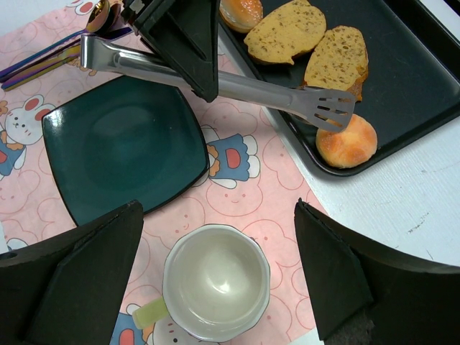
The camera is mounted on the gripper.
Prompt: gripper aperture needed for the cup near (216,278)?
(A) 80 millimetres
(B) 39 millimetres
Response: (A)

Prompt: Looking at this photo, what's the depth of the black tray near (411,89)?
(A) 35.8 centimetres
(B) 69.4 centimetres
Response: (A)

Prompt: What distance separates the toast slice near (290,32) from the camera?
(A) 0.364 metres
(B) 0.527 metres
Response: (A)

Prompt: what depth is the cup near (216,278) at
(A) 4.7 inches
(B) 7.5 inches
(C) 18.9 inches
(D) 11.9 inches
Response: (D)

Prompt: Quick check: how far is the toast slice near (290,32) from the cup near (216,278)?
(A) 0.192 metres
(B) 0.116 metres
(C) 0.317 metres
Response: (C)

